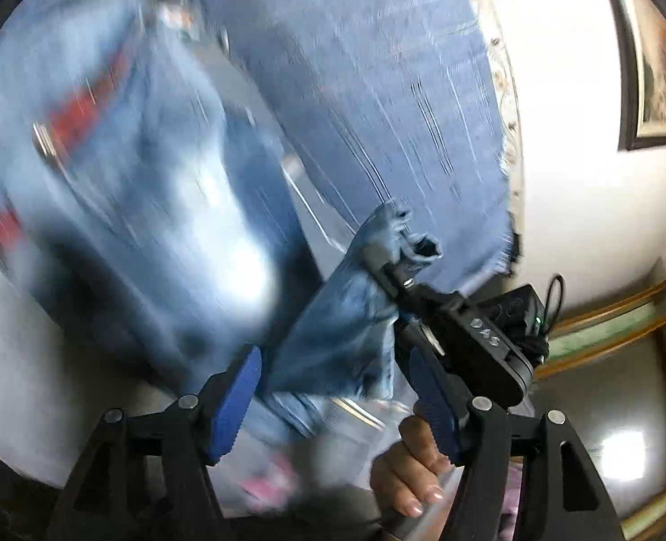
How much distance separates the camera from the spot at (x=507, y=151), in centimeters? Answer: 75.3cm
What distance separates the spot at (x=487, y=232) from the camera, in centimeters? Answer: 69.4cm
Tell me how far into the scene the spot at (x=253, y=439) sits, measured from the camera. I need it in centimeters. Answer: 18.8cm
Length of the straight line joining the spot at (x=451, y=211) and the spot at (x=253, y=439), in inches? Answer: 23.7in
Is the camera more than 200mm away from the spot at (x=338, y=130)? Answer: yes
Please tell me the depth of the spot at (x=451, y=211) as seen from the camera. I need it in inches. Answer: 23.6in
